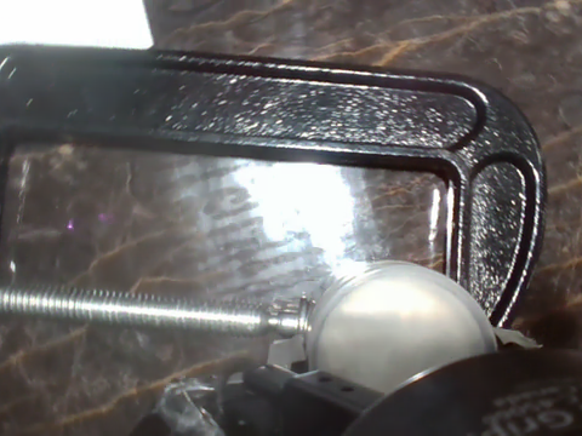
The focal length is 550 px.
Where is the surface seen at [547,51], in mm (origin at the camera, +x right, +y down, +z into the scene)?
(127, -83, 273)

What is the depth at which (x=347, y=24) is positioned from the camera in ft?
0.908

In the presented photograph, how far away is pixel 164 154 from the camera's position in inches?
10.75

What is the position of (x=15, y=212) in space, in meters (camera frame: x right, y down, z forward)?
(-0.136, -0.003, 0.272)

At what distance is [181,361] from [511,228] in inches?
6.57

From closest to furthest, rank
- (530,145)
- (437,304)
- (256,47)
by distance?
1. (437,304)
2. (530,145)
3. (256,47)

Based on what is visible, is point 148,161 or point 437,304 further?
point 148,161

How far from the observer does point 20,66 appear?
0.266 meters

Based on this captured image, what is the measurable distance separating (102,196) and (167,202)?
0.032m

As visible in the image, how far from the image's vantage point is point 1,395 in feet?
0.869

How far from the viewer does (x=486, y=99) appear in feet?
0.843

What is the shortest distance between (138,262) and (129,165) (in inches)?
1.90

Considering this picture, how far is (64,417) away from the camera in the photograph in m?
0.264

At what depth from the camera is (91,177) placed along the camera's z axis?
27.3cm

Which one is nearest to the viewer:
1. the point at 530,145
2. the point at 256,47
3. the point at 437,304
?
the point at 437,304

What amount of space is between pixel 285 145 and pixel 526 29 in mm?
135

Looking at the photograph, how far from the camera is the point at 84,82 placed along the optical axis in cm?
26.6

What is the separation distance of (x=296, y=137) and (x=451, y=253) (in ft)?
0.297

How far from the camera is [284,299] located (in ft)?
0.873

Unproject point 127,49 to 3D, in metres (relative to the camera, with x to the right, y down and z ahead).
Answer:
(-0.079, -0.082, 0.268)

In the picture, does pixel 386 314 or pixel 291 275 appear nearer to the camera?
pixel 386 314

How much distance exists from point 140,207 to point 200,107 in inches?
2.27

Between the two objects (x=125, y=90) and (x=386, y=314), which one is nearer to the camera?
(x=386, y=314)
